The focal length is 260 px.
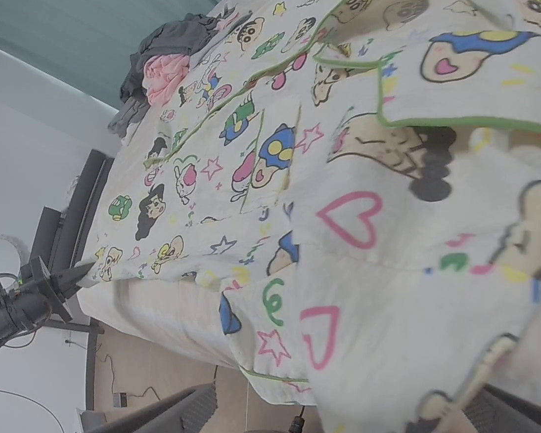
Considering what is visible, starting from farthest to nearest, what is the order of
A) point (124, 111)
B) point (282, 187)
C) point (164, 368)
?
point (164, 368) > point (124, 111) > point (282, 187)

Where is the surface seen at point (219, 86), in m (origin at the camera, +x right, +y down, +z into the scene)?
(-0.070, -0.166, 0.322)

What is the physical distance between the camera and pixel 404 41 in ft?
0.398

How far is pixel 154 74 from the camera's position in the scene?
2.161 ft

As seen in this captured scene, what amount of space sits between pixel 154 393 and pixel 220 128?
4.363 feet

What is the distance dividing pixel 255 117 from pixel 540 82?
20.2cm

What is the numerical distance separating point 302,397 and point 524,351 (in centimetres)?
12.7

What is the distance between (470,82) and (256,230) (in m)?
0.135

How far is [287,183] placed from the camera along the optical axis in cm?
16.3

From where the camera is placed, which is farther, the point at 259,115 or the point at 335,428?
the point at 259,115

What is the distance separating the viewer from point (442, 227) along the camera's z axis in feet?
0.254

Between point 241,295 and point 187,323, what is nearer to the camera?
point 241,295

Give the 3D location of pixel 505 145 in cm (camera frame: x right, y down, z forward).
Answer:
(8.3, -3.0, 6.9)

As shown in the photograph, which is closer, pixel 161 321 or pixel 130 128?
pixel 161 321

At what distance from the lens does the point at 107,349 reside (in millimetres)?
1766

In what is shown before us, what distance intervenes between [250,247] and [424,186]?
0.339 ft

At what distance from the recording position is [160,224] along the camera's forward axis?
29.6 centimetres

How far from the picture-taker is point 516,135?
0.217 feet

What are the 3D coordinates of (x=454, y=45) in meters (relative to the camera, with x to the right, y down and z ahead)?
(0.074, -0.079, 0.084)

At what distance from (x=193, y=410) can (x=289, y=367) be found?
7.3cm

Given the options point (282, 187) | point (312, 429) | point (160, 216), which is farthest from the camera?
point (312, 429)

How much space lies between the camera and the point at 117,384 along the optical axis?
1427 mm

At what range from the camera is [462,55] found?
0.266 feet
